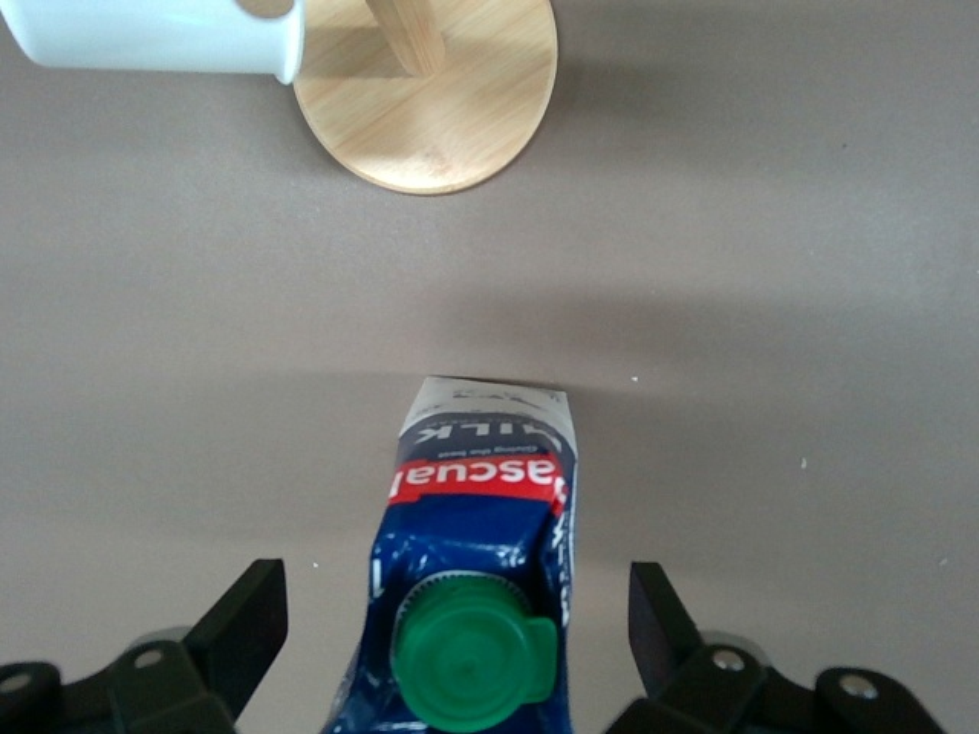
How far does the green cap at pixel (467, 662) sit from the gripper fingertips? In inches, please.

1.7 inches

